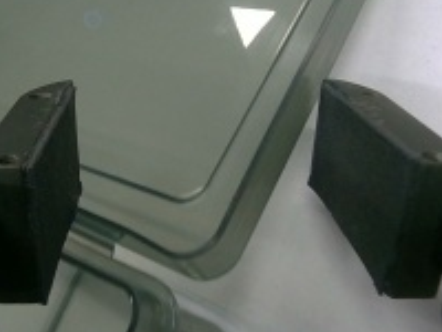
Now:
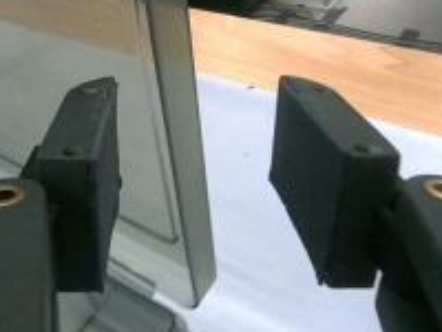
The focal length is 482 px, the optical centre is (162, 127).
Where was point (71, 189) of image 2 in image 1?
on the gripper
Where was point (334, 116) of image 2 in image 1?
on the gripper
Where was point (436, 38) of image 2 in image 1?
out of view
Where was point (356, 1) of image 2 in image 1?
out of view
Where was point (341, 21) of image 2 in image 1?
out of view
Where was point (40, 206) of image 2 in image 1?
on the gripper
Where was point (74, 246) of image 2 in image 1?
on the gripper
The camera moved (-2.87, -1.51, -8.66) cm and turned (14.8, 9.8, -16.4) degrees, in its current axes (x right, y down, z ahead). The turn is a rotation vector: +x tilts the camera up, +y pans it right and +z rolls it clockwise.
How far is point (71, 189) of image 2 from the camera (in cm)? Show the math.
In image 1: it moves with the camera, so can't triangulate
Depth ≈ 7.8 cm
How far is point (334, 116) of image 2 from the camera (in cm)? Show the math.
In image 1: it moves with the camera, so can't triangulate
Depth ≈ 8.5 cm
